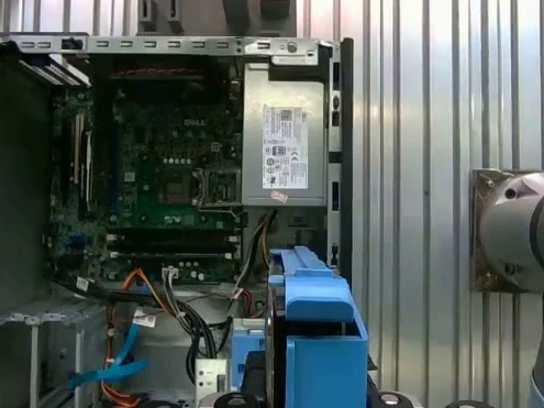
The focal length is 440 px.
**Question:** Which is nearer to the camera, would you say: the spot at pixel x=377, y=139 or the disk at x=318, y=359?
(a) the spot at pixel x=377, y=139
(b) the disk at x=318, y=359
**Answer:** b

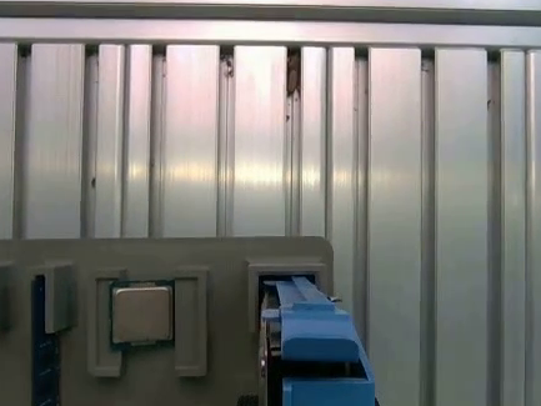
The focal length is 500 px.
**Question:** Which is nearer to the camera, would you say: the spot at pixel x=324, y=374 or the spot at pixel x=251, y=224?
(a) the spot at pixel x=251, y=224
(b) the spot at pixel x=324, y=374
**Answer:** b

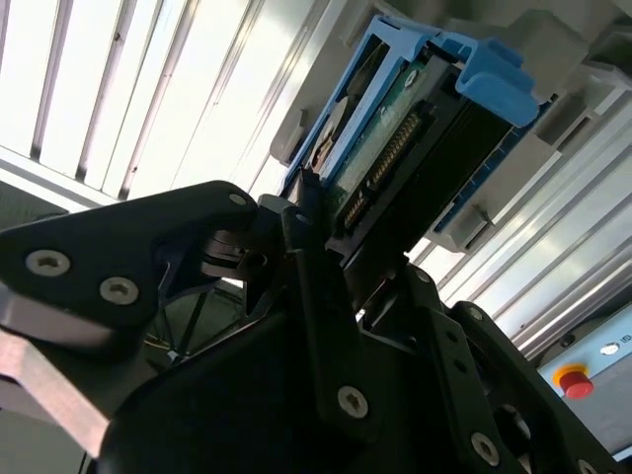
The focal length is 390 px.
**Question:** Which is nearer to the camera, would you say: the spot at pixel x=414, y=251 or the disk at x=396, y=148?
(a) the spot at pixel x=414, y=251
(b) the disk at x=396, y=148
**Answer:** b

